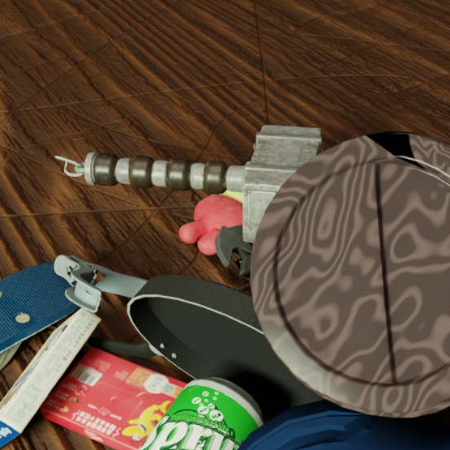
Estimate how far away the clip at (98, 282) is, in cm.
81.0
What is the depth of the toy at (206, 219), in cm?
93.7
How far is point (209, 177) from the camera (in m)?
0.839
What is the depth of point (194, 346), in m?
0.684
